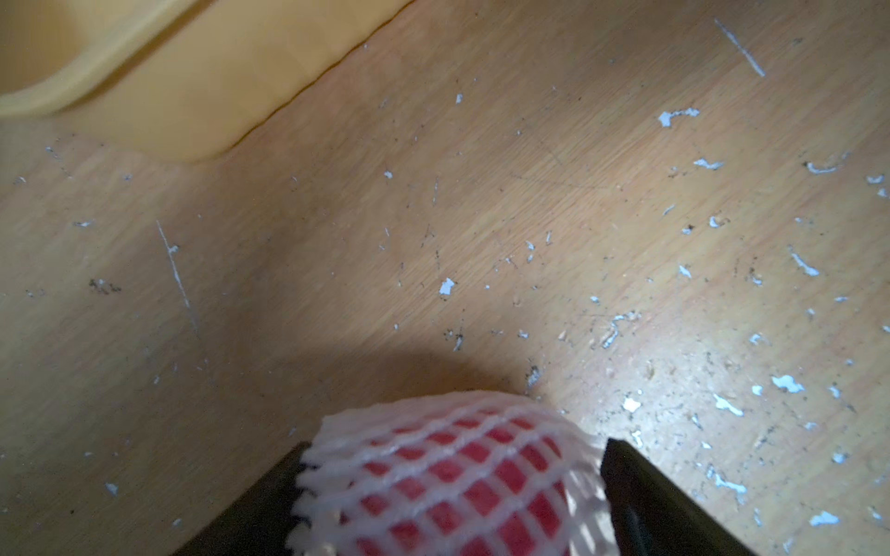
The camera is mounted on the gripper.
Question: What is the projected distance from the fingertips to the yellow tub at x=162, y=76 along the approach direction?
a. 60 millimeters
b. 96 millimeters
c. 38 millimeters
Answer: a.

Question: How far must the end effector travel sideways and vertically to aim directly at the yellow tub?
a. right by 98 millimeters, down by 98 millimeters
b. left by 98 millimeters, up by 98 millimeters
c. left by 98 millimeters, down by 98 millimeters
d. right by 98 millimeters, up by 98 millimeters
Answer: b.

